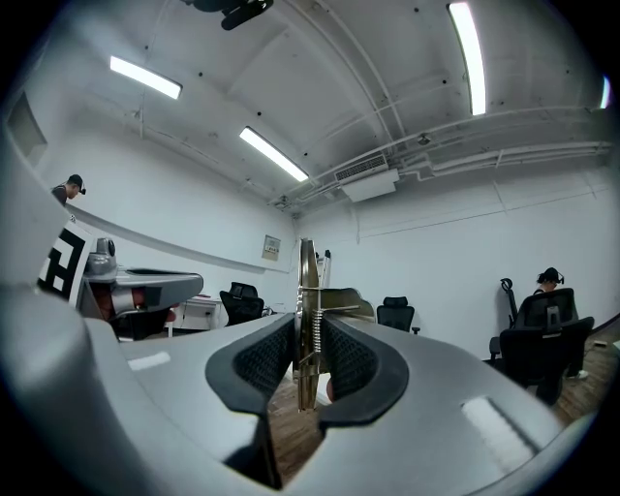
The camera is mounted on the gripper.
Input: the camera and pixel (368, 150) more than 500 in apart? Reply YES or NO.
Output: NO
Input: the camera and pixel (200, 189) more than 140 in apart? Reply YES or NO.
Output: YES
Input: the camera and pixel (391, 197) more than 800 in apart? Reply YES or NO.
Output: NO
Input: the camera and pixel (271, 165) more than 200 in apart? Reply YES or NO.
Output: YES
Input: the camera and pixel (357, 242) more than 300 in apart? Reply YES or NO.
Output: YES
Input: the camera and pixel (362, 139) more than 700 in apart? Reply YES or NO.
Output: NO
